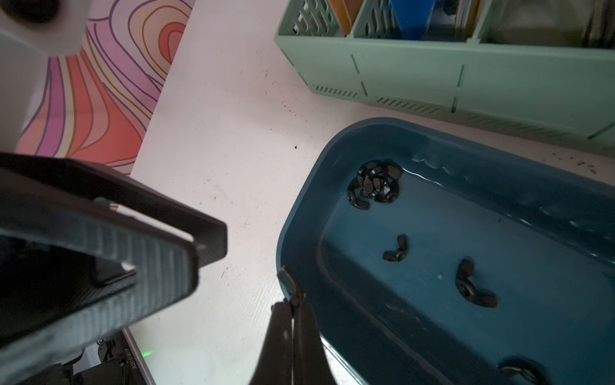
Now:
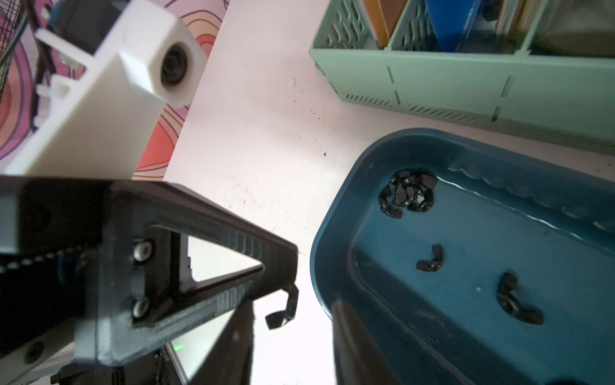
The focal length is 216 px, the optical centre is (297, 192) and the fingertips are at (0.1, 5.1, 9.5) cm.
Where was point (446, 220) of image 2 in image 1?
[410, 210]
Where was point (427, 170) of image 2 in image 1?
[392, 161]
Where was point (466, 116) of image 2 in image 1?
[429, 108]
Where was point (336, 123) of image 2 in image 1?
[307, 115]
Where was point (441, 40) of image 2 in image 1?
[405, 32]
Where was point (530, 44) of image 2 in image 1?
[482, 34]
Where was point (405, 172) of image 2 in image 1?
[372, 163]
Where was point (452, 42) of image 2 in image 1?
[415, 34]
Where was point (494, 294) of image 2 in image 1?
[453, 280]
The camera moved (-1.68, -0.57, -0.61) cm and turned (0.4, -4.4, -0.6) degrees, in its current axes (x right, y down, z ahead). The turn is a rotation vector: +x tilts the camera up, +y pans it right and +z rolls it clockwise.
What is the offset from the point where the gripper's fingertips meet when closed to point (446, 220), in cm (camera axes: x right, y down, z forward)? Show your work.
Same point in image 1: (410, 210)
Lens distortion: small
Without the rotation = (410, 210) rotated by (-0.4, 4.4, 0.6) degrees = (432, 214)
Parallax in x = 432 - 446 = -14 px
Pixels from centre = 432 - 297 = 135 px
Depth = (focal length · move right - pixels from centre · move ahead) / parallax = (216 · (-1.68) - 135 · (-0.61)) / (-14) = (-362.88 - (-82.35)) / (-14) = -280.53 / (-14) = 20.0 cm
Right of the camera ≈ 13.9 cm
Down from the camera ≈ 2.4 cm
From the fingertips = (right, down, depth) - fingertips = (13.9, 2.4, 20.0) - (0.1, 5.1, 9.5) = (13.8, -2.7, 10.5) cm
If I closed now, would that point be between the fingertips? no
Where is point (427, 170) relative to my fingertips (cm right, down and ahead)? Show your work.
Same point in image 1: (392, 161)
Lens distortion: small
Without the rotation = (392, 161) rotated by (-0.4, 4.4, 0.6) degrees = (413, 163)
Parallax in x = 413 - 427 = -14 px
Pixels from centre = 413 - 297 = 116 px
Depth = (focal length · move right - pixels from centre · move ahead) / parallax = (216 · (-1.68) - 116 · (-0.61)) / (-14) = (-362.88 - (-70.76)) / (-14) = -292.12 / (-14) = 20.9 cm
Right of the camera = (x - centre x) · depth / focal length = (427 - 297) · 20.9 / 216 = 12.6 cm
Down from the camera = (y - centre y) · depth / focal length = (170 - 192) · 20.9 / 216 = -2.1 cm
From the fingertips = (right, down, depth) - fingertips = (12.6, -2.1, 20.9) - (0.1, 5.1, 9.5) = (12.5, -7.2, 11.4) cm
If I closed now, would that point be between the fingertips? no
